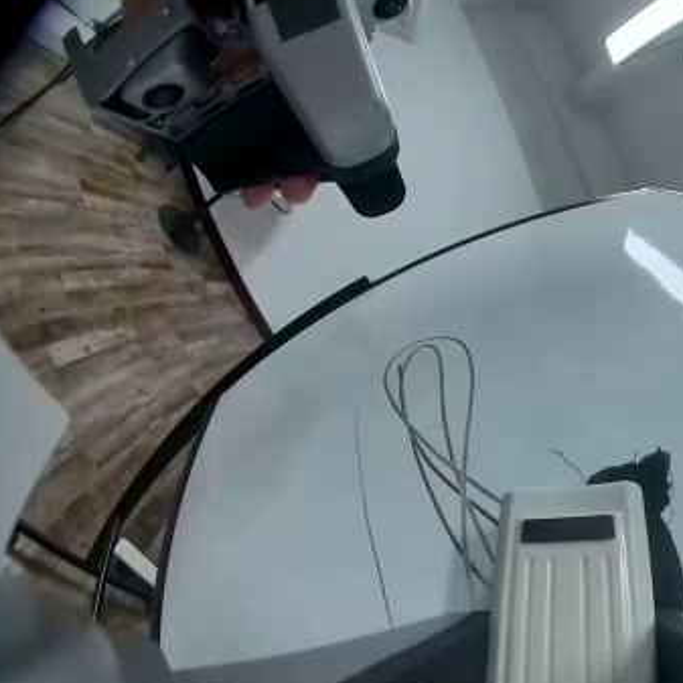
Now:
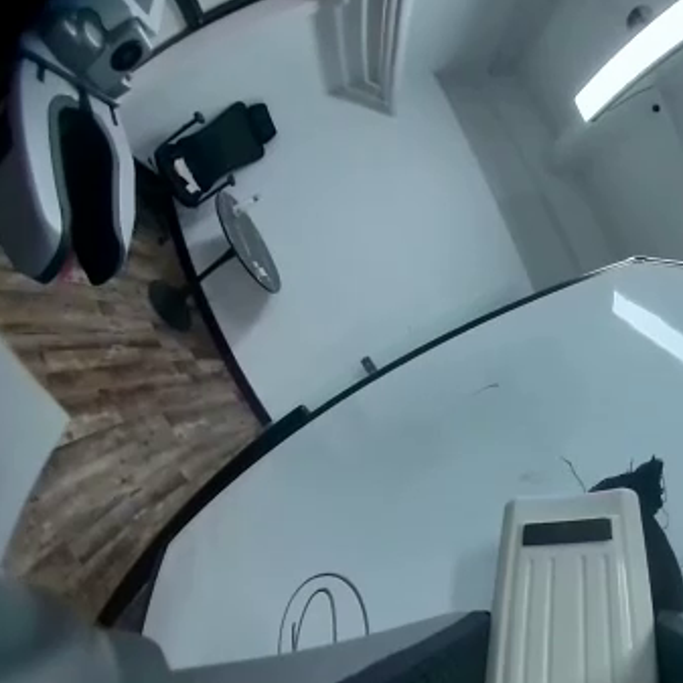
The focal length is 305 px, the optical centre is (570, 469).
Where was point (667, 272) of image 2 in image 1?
[680, 206]
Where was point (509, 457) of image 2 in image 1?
[558, 281]
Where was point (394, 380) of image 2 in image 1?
[451, 257]
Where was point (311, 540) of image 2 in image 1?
[404, 333]
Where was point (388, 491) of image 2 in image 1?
[469, 302]
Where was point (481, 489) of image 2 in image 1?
[540, 293]
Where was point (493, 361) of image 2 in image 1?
[537, 243]
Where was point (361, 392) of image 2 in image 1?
[421, 266]
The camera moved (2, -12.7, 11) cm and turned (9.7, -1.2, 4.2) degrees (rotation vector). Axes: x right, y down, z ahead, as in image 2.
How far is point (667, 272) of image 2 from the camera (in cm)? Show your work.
Match in image 1: (680, 206)
Lens distortion: too large to triangulate
Depth by eye ~ 38.1 cm
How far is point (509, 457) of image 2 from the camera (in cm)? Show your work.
Match in image 1: (558, 281)
Lens distortion: too large to triangulate
Depth by eye ~ 19.0 cm
